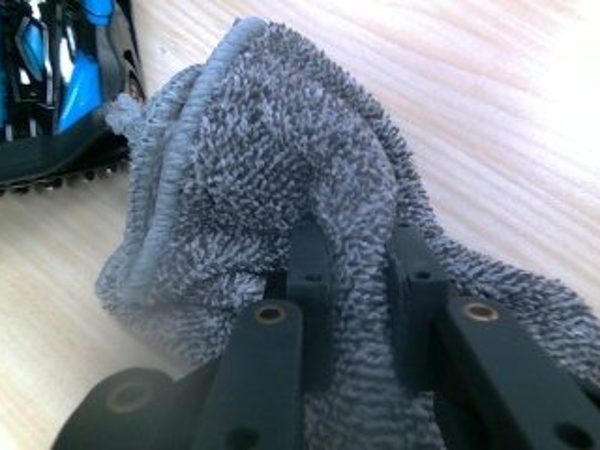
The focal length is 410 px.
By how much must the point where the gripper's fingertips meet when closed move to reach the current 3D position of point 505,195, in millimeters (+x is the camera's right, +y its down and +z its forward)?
(63, -17, 35)

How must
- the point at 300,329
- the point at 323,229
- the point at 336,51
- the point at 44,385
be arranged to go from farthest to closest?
the point at 336,51, the point at 44,385, the point at 323,229, the point at 300,329

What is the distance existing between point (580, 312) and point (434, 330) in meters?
0.042

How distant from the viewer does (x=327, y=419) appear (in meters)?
0.074

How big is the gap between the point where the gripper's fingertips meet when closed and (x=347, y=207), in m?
0.028

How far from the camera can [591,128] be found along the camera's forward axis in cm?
15.7

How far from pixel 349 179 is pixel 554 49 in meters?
0.144

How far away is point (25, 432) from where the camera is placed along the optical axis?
12.0 cm

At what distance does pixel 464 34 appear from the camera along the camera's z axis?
6.77 inches

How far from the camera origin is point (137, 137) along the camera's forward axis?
3.66 inches

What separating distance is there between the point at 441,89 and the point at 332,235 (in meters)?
0.109

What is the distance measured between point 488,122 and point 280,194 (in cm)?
10.9

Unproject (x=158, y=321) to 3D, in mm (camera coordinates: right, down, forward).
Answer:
(-33, 23, 96)

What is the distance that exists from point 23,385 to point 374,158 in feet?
0.400

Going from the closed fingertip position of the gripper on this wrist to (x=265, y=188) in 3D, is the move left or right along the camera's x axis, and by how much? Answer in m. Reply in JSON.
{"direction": "left", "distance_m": 0.020}

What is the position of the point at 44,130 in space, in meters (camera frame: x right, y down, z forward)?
(-0.075, -0.028, 0.122)

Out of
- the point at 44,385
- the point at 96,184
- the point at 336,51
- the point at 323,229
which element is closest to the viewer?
the point at 323,229

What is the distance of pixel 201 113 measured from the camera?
0.285 feet

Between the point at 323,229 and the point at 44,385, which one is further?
the point at 44,385

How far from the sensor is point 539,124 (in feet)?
0.517

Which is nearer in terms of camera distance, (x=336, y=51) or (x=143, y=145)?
(x=143, y=145)

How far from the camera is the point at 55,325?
0.426ft

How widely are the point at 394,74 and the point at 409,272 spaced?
0.117 metres

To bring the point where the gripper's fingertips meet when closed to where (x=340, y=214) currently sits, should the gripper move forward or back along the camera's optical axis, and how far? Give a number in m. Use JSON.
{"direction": "back", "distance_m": 0.026}

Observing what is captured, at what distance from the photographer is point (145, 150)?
90 millimetres

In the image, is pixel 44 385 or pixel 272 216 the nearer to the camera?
pixel 272 216

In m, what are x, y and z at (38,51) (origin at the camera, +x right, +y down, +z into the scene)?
(-0.081, -0.054, 0.128)
